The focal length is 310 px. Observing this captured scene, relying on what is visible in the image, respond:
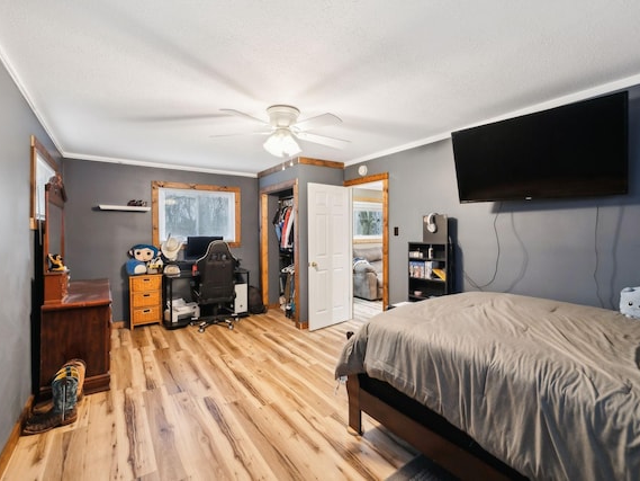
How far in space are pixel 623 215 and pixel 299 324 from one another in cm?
354

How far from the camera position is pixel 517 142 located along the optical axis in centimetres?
251

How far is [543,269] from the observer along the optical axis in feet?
8.75

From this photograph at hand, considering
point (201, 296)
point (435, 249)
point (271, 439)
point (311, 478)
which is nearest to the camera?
point (311, 478)

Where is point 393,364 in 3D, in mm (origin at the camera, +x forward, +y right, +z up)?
(1783, 427, -719)

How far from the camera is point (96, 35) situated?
1.68 m

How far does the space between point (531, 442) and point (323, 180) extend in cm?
379

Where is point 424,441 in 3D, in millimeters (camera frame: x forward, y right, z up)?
(1671, 572, -1093)

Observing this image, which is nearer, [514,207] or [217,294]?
[514,207]

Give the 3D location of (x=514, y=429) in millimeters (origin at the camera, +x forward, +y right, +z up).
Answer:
(1260, 806, -781)

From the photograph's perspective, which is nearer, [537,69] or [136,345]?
[537,69]

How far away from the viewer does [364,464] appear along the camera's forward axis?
181 centimetres

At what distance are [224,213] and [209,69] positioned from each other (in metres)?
3.60

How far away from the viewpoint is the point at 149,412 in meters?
2.36

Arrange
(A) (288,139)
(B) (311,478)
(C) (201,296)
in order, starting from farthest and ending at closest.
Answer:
(C) (201,296) > (A) (288,139) > (B) (311,478)

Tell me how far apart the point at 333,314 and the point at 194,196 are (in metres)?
2.98

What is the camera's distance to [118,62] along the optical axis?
193 centimetres

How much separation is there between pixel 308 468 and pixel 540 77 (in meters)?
2.97

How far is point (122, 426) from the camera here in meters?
2.19

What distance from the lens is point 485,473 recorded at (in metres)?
1.40

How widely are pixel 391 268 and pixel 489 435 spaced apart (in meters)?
2.75

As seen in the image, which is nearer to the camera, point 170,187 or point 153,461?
point 153,461

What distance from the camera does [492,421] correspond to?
1.33m
